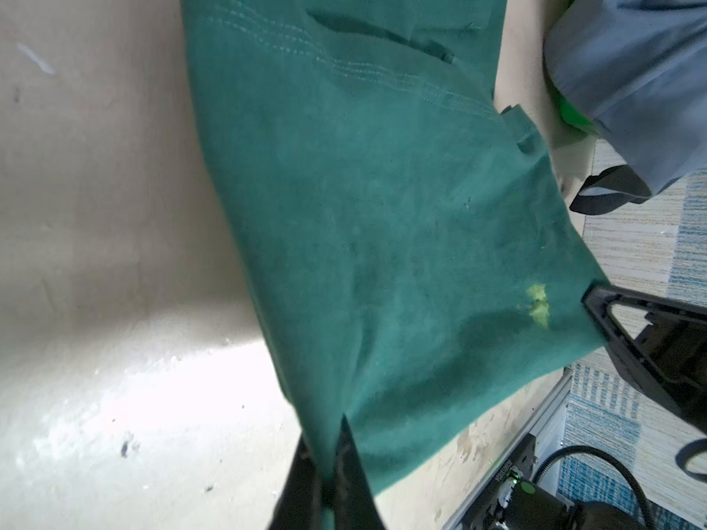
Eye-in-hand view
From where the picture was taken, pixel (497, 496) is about 40 cm away.
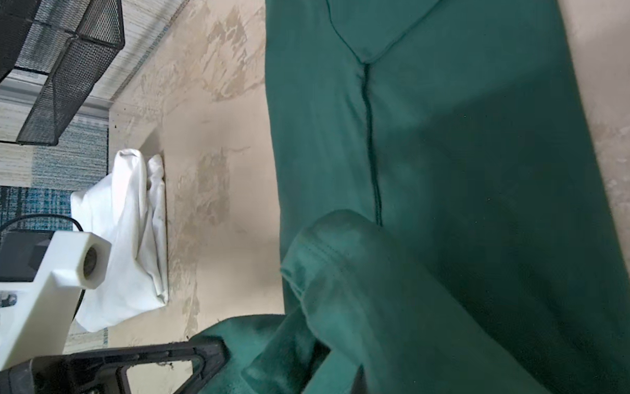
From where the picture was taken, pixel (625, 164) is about 14 cm away.
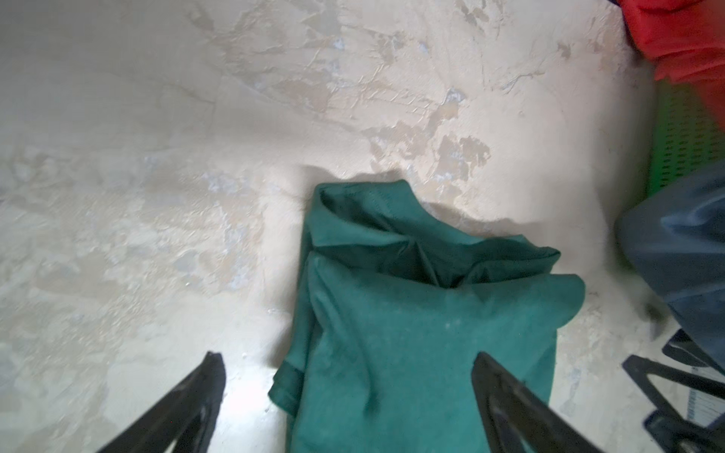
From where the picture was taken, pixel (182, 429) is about 7 cm away.
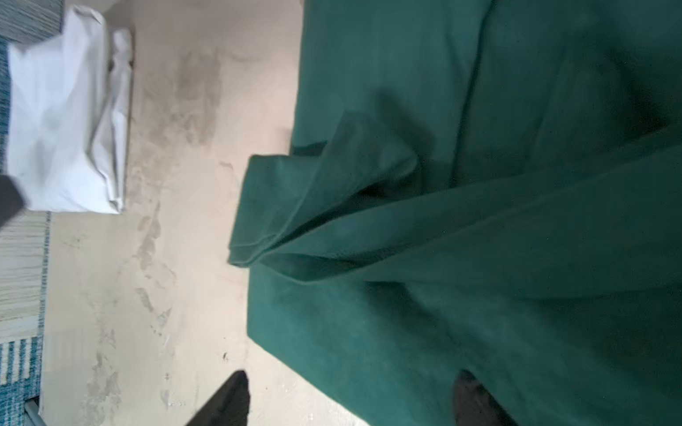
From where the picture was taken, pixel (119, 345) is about 34 cm away.
